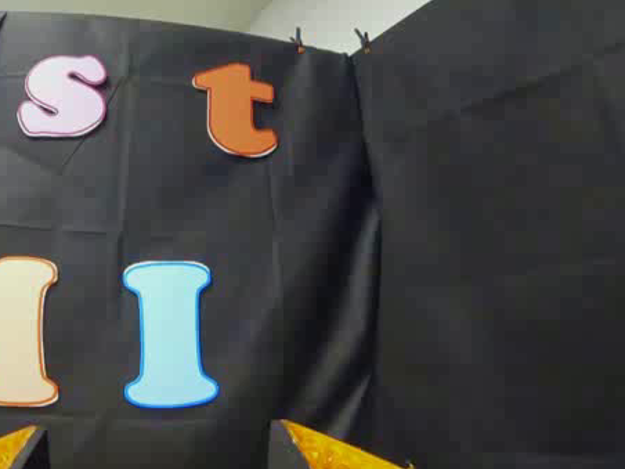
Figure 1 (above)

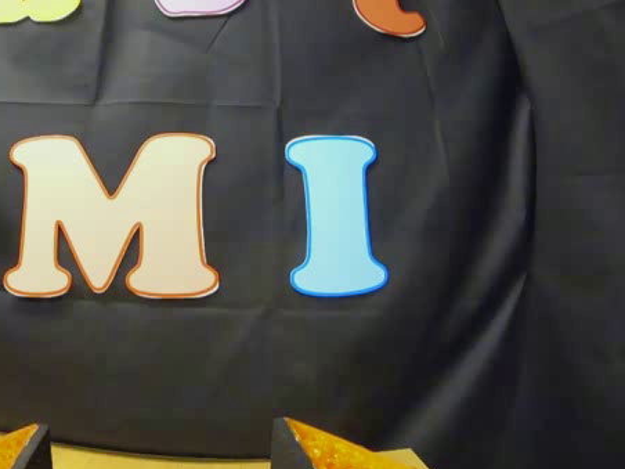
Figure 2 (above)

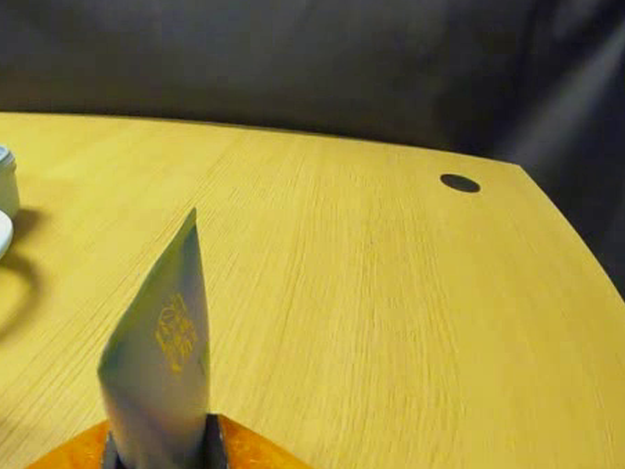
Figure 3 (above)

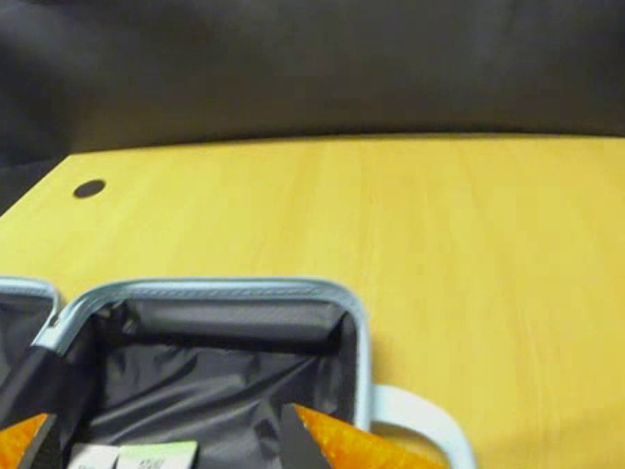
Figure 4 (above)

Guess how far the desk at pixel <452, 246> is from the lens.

45.3 cm or so.

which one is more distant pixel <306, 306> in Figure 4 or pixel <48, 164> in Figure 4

The farther one is pixel <48, 164> in Figure 4.

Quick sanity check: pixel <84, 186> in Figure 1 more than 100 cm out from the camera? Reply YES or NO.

NO.

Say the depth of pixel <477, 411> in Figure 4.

Maybe 30.5 cm.

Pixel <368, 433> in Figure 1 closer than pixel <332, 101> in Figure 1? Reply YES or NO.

YES.

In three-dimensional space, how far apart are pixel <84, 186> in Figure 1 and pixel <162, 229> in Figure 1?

About 17.6 cm, straight-line.

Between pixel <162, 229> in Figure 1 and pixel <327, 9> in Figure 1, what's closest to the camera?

Pixel <162, 229> in Figure 1, I think.

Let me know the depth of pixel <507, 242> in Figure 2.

It's 85.6 cm away.

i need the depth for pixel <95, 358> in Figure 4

33.0 cm from the camera.

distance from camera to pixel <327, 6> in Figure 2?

About 80.1 cm.

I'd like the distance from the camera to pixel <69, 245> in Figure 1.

I'd say 68.3 cm.

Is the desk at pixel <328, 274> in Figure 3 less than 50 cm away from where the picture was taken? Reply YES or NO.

YES.

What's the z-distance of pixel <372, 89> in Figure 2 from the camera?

About 80.4 cm from the camera.

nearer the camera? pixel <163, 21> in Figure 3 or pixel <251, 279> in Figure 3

I'd say pixel <251, 279> in Figure 3.

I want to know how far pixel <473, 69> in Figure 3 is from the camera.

Somewhere near 65.8 cm.

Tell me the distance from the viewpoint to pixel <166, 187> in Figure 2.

67.4 cm.

